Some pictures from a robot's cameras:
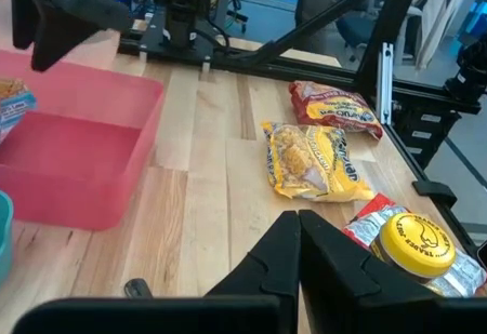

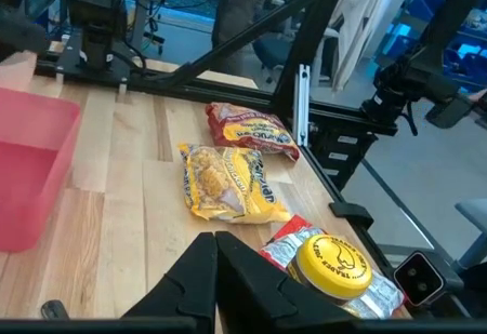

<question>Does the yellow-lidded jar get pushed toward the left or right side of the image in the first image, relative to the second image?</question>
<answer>right</answer>
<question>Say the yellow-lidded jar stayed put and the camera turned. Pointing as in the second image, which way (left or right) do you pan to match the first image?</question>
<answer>left</answer>
